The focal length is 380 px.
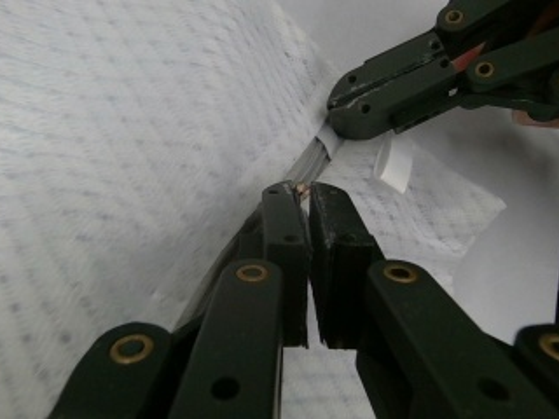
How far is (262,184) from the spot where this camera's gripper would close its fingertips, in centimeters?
2.0

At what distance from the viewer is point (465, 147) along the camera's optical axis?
0.642 feet

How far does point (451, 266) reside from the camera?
0.158 m

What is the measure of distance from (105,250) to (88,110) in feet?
0.127

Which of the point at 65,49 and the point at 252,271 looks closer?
the point at 252,271

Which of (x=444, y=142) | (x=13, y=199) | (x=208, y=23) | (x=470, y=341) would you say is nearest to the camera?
(x=470, y=341)

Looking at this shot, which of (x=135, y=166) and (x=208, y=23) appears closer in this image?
(x=135, y=166)

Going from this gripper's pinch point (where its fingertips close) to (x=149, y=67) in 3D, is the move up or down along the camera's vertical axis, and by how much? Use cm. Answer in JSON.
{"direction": "up", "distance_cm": 4.5}

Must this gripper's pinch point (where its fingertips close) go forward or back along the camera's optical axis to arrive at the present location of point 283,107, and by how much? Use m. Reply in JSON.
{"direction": "forward", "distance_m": 0.026}

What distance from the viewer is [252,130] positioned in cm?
12.8

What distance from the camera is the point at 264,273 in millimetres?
73

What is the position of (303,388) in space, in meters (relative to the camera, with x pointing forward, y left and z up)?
(0.115, -0.007, -0.054)

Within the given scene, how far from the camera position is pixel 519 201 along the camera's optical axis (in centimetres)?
21.2

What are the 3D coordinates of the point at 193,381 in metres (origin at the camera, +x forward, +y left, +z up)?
(0.049, 0.011, -0.023)

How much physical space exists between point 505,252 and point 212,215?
6.21 inches

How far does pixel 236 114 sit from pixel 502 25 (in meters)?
0.093

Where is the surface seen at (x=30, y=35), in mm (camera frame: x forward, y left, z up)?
(97, 66, 46)

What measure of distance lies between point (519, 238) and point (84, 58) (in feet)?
0.704

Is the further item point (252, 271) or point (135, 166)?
point (135, 166)

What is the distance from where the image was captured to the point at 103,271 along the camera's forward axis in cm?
9.3

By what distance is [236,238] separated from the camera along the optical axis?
112 millimetres

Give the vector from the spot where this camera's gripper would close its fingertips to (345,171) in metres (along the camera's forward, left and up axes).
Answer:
(0.033, -0.019, 0.016)

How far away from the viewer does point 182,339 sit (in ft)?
0.212

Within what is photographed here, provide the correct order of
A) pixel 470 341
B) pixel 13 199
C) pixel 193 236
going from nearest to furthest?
pixel 470 341
pixel 13 199
pixel 193 236

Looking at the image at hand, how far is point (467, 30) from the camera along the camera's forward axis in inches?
4.88

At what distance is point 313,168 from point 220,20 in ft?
0.203

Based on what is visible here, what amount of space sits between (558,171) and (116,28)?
0.863 ft
